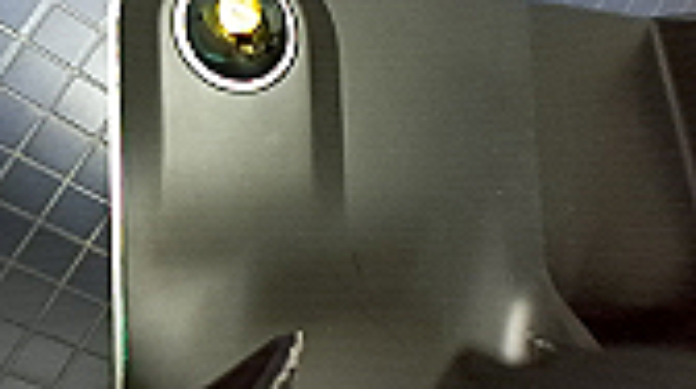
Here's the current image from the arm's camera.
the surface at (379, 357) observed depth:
186 mm
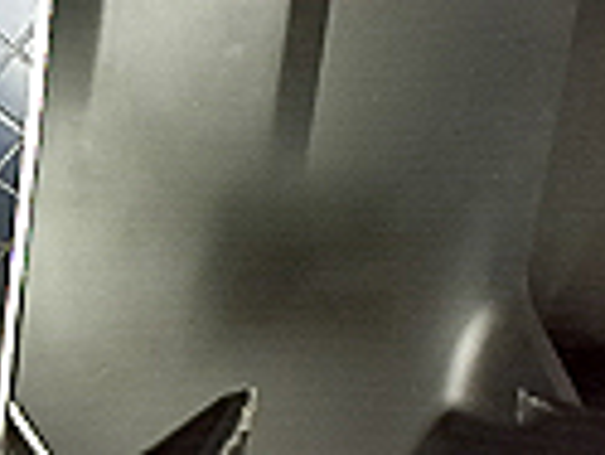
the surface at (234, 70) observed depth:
167 mm
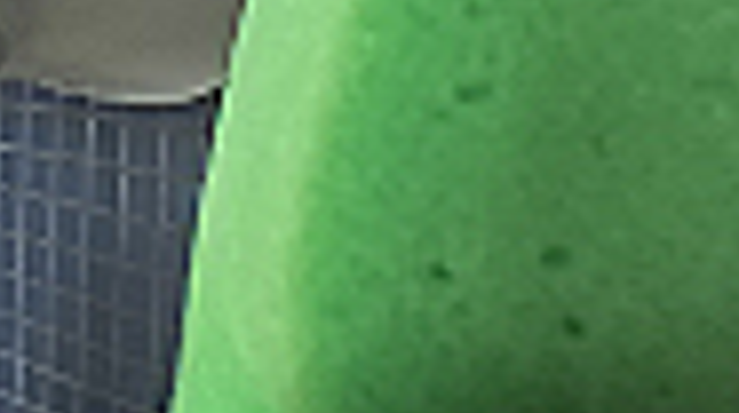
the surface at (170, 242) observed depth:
690 mm
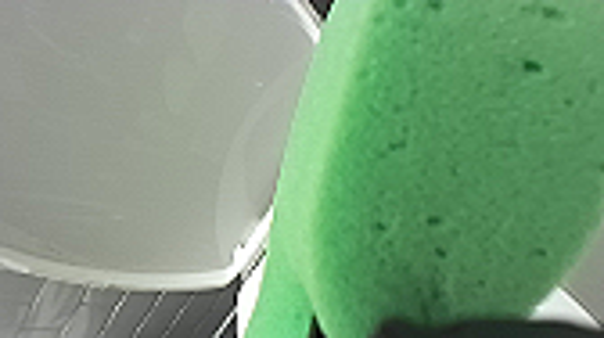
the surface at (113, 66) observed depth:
296 mm
